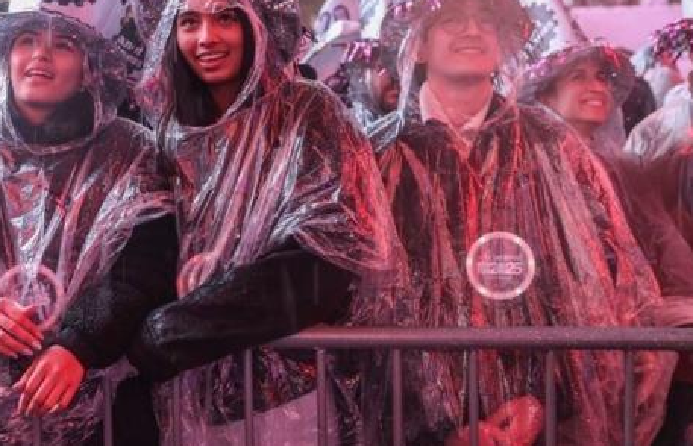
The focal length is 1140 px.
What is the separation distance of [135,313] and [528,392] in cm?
89

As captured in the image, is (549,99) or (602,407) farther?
(549,99)

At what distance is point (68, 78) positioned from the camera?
2599 millimetres

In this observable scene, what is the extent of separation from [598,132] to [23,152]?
1.80m

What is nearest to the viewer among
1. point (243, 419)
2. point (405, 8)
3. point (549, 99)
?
point (243, 419)

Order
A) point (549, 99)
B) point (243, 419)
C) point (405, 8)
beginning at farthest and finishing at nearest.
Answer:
1. point (549, 99)
2. point (405, 8)
3. point (243, 419)

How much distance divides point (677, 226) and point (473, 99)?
977 millimetres

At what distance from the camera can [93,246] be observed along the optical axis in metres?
2.45

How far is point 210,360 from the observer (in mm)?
2295

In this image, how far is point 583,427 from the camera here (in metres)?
2.60

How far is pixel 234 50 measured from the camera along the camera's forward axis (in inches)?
98.2

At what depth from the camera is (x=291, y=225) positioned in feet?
7.66

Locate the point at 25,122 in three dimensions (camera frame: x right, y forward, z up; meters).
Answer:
(-0.73, 2.56, 0.23)

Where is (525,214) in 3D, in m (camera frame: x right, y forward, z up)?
(0.41, 2.64, 0.02)

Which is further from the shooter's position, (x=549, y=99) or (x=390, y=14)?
(x=549, y=99)

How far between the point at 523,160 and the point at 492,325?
0.41 m

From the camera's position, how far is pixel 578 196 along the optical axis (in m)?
2.68

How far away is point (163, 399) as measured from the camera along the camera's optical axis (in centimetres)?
250

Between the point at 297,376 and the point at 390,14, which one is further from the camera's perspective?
the point at 390,14

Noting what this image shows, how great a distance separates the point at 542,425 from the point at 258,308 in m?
0.73

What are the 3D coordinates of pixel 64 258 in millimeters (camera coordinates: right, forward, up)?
(-615, 2466, -78)

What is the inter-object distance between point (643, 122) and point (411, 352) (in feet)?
5.11

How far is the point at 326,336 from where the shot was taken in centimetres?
227
